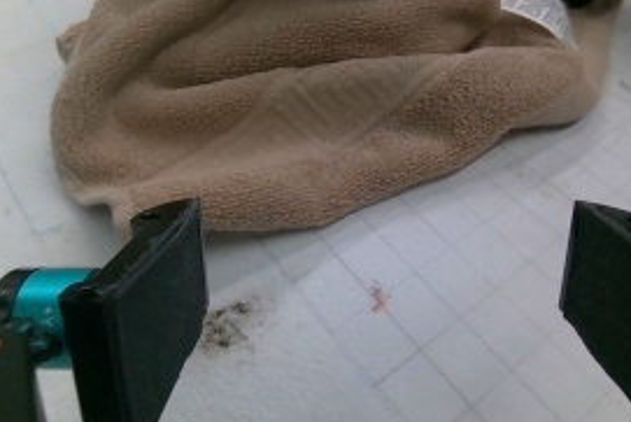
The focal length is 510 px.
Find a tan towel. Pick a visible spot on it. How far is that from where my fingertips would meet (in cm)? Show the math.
Where the fingertips would meet: at (378, 238), depth ≈ 11.4 cm
Tan towel: at (308, 75), depth ≈ 21.9 cm
Ahead = object depth - fingertip depth = 21.9 - 11.4 = 10.5 cm
Right of the fingertips ≈ -2.1 cm
Down from the fingertips ≈ -6.4 cm
Straight-line distance = √(ahead² + right² + down²) = √(10.5² + (-2.1)² + (-6.4)²) = 12.5 cm
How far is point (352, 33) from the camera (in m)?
0.23
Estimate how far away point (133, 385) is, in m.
0.07
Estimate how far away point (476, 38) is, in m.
0.25
